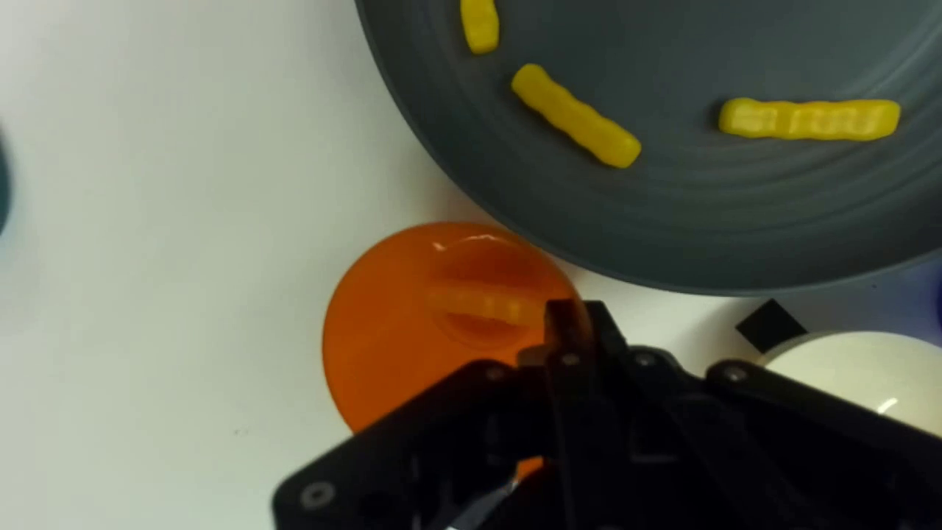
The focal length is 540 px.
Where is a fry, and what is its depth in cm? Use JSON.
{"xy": [480, 29], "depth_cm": 19.4}
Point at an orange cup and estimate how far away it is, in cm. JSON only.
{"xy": [405, 338], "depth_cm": 17.0}
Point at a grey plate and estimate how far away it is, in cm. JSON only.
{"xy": [684, 66], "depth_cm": 19.3}
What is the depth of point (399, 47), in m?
0.194
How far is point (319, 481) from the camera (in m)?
0.089
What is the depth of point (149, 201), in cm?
25.2
